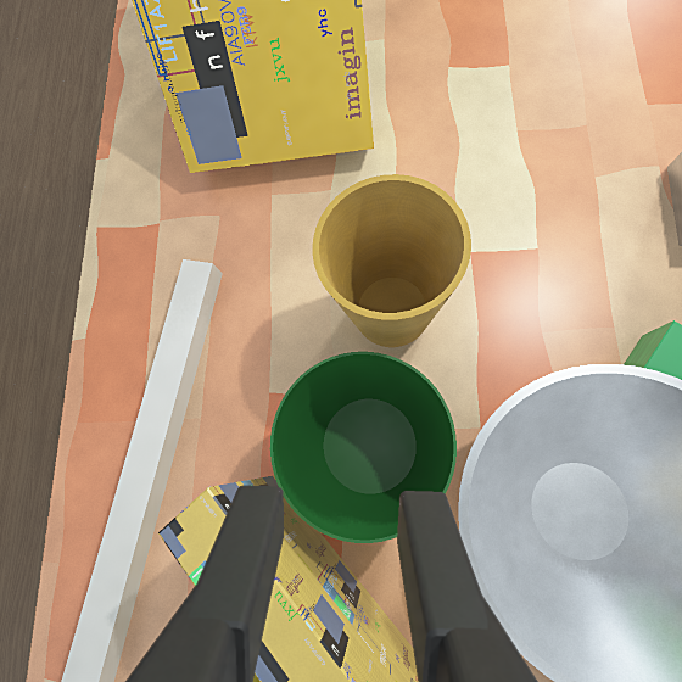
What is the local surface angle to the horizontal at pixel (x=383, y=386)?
Roughly 71°

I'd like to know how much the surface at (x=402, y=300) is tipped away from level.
Roughly 0°

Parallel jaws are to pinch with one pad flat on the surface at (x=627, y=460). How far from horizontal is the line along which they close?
Roughly 40°

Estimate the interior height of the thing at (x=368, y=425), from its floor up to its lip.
Roughly 64 mm

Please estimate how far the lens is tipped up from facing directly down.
Roughly 16°

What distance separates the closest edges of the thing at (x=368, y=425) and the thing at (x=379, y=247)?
Roughly 12 mm

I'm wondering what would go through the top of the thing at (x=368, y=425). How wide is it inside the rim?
Roughly 81 mm

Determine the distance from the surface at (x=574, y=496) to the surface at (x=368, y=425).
Roughly 118 mm

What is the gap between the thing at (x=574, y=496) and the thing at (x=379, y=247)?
Roughly 52 mm

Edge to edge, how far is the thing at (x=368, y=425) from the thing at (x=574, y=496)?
Roughly 6 mm

